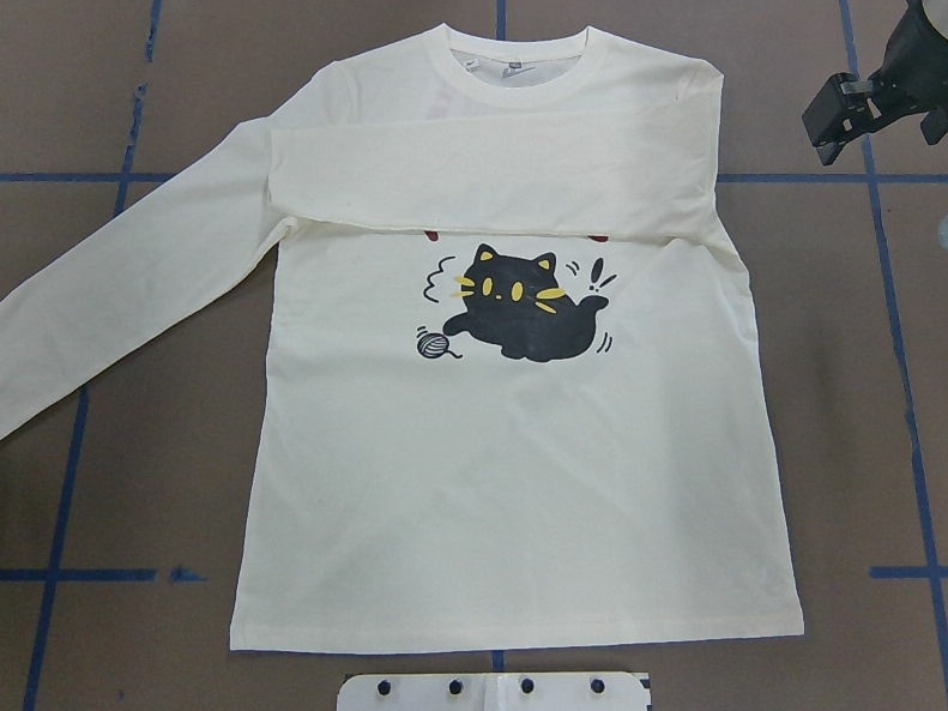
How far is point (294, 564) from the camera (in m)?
0.757
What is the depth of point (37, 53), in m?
0.945
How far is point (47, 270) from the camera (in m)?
0.855
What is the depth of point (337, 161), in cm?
89.5
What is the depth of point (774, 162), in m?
0.910
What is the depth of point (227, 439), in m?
0.797
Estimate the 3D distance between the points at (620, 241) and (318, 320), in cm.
31.8
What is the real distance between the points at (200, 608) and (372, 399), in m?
0.234
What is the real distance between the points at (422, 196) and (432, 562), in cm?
37.0
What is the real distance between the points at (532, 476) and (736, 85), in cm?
48.9
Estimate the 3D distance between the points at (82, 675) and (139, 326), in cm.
31.3
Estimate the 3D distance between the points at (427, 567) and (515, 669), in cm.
11.6
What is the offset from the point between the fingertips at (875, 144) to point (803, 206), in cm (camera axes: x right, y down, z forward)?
0.7, 3.5, 19.8
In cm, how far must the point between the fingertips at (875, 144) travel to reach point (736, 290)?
21.4
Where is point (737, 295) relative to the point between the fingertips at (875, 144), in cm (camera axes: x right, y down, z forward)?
-7.4, 12.8, 15.6
